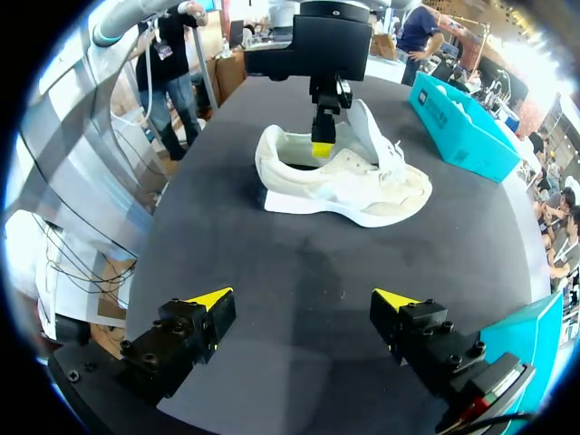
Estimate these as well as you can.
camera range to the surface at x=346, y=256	10.5 inches
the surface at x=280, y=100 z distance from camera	18.9 inches
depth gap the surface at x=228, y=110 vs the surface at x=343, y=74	13.1 inches
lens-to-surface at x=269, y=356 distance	7.9 inches
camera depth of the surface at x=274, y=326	8.7 inches
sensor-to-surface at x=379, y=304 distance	3.8 inches
